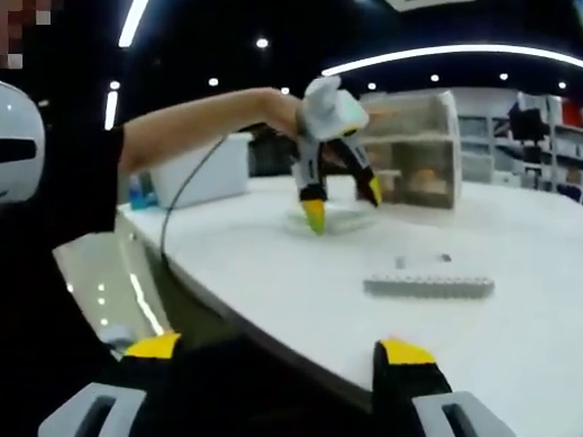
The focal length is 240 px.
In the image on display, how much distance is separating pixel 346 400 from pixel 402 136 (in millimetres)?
446

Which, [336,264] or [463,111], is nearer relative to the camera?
[336,264]

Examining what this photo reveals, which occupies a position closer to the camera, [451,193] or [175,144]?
[175,144]

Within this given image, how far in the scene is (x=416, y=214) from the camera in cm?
39.5

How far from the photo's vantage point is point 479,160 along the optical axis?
1522mm

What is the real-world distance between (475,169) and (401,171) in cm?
180.3

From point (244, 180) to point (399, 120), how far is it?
673 mm

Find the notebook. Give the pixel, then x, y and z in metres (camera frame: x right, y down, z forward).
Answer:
(429, 284), at (0.105, 0.049, 0.153)

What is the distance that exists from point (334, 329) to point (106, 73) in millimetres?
4407

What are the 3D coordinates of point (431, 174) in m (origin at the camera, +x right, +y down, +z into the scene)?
(0.267, -0.086, 0.392)

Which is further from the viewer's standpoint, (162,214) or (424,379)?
(162,214)

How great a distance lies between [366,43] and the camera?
286.7cm

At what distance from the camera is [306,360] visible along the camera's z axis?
0.120m

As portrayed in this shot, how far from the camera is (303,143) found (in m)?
0.303

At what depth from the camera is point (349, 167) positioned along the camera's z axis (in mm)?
346

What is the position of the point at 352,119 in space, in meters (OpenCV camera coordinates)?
(0.070, -0.114, 0.252)

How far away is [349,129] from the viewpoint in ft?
0.867

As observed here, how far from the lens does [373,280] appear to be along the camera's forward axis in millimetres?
175
